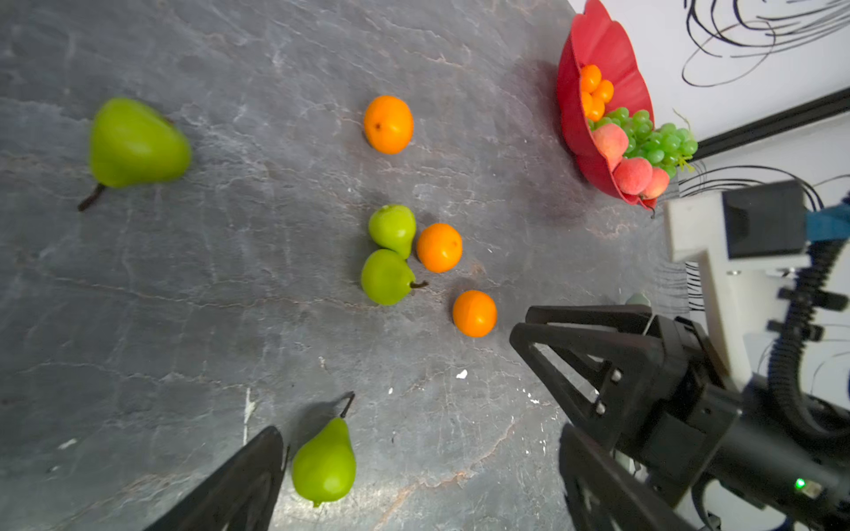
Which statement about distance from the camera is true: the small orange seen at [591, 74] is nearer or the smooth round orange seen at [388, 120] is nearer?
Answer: The smooth round orange is nearer
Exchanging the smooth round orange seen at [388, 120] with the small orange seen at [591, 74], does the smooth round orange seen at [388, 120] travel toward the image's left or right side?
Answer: Right
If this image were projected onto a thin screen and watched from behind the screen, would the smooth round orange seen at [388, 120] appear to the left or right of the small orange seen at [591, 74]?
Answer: Right
